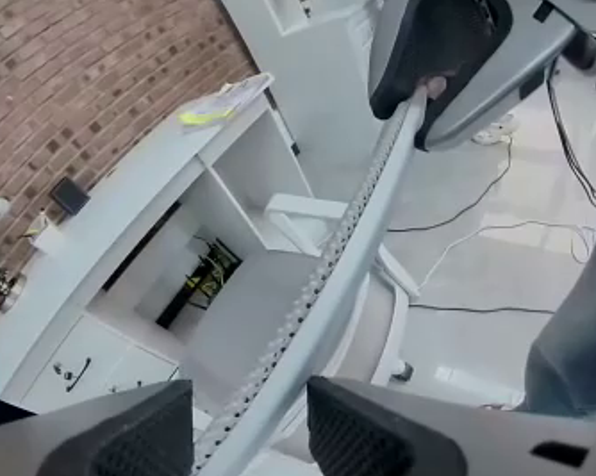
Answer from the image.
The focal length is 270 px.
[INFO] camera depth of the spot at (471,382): 70.5cm
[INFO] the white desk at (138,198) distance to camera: 59.0cm
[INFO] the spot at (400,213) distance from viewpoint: 118.5cm
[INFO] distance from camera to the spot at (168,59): 103.0cm
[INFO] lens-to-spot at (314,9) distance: 134.4cm
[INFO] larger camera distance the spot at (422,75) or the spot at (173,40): The spot at (173,40)
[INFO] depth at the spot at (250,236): 96.1cm
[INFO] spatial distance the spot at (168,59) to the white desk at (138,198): 88.4cm
